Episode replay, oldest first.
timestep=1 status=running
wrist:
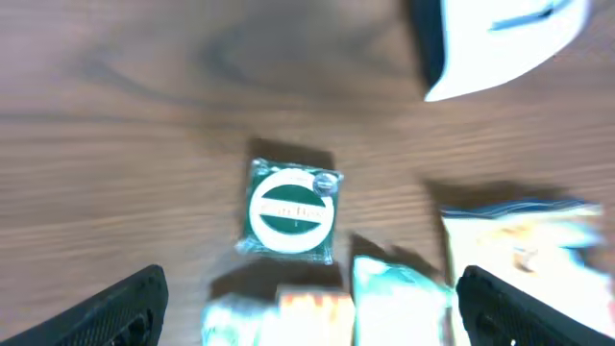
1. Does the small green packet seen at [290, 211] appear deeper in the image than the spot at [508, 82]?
No.
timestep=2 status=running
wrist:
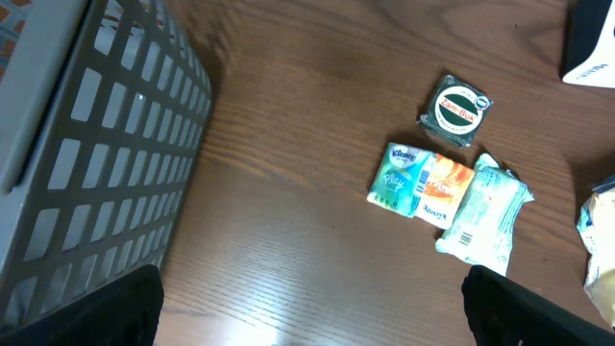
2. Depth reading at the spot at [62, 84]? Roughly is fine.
14 centimeters.
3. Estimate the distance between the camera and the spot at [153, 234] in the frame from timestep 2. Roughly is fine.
30 centimeters.
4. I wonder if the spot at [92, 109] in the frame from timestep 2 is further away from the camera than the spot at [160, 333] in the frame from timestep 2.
No.
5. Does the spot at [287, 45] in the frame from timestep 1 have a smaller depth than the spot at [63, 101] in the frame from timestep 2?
No.
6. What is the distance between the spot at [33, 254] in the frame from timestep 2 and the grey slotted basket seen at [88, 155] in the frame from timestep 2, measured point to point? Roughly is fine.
5 centimeters.
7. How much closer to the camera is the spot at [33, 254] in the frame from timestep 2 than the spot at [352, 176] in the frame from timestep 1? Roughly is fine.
9 centimeters.
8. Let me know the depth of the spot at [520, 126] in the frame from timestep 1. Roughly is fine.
27 centimeters.
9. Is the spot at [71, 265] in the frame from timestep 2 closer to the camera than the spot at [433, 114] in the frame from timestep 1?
Yes.
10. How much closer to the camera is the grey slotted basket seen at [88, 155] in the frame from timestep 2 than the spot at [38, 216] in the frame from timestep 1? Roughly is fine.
4 centimeters.
